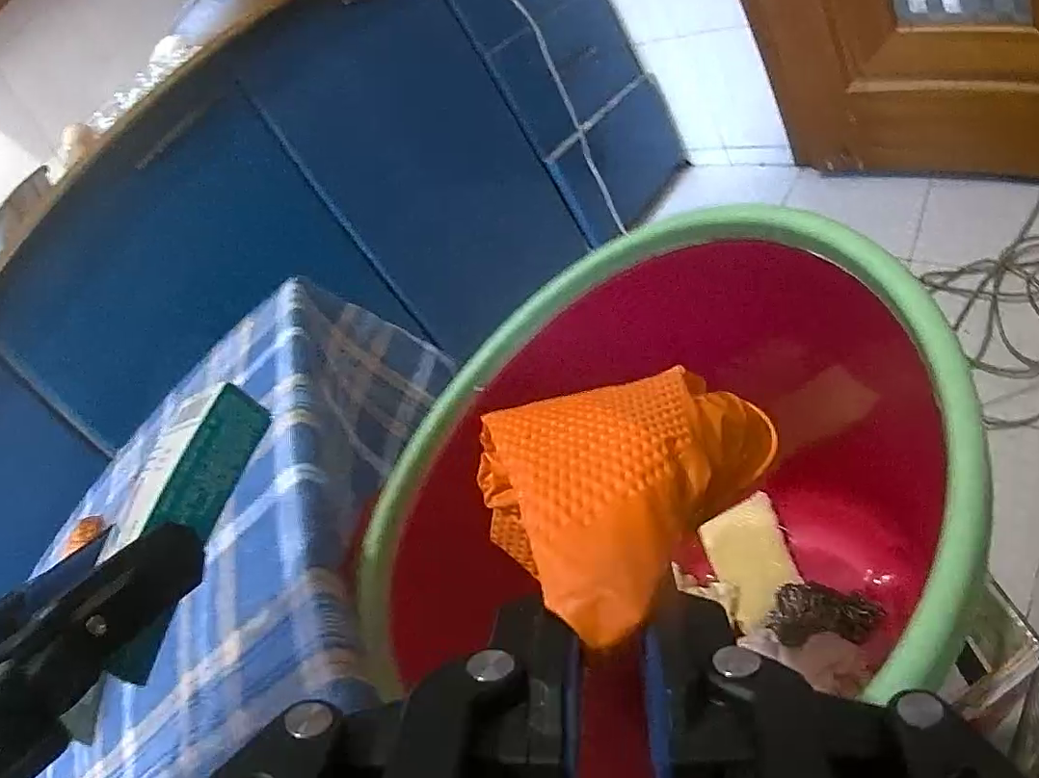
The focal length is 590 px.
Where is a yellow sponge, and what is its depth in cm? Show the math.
Pixel: (746, 545)
Opposite edges: (717, 578), (786, 548)
Size in pixels = √((786 − 717)² + (578 − 548)²) = 75 px
Actual size ≈ 5.3 cm
Depth = focal length × actual size ÷ size in pixels = 590 × 5.3 ÷ 75 = 41.7 cm
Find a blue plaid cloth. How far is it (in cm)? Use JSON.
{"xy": [264, 636], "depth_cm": 18.4}
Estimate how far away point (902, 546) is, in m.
0.335
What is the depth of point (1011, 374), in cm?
69.4
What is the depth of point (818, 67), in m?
0.929
